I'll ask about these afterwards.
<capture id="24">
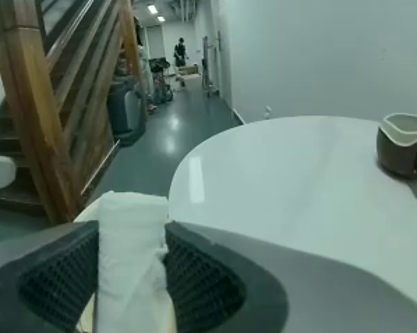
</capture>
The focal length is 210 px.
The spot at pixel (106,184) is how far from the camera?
1.54 metres.

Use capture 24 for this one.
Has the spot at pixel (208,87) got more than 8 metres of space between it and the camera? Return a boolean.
False

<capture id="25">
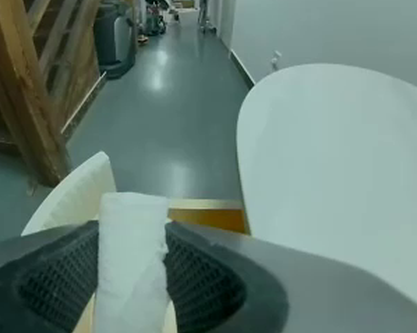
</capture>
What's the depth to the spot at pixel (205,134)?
1.36 metres.

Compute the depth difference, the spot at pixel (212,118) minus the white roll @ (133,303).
1.40 metres.

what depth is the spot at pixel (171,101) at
1.59 metres.

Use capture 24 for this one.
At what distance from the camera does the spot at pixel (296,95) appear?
1.12 metres.

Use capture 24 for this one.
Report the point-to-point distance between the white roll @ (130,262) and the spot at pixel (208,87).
3.98 metres.

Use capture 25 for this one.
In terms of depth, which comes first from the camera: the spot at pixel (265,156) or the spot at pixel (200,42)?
The spot at pixel (265,156).

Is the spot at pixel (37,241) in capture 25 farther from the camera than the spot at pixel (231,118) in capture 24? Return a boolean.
False

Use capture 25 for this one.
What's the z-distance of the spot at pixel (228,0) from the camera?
2.33 metres.

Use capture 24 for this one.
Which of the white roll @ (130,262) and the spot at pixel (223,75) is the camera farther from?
The spot at pixel (223,75).

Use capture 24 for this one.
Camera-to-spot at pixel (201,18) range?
3.55 metres.

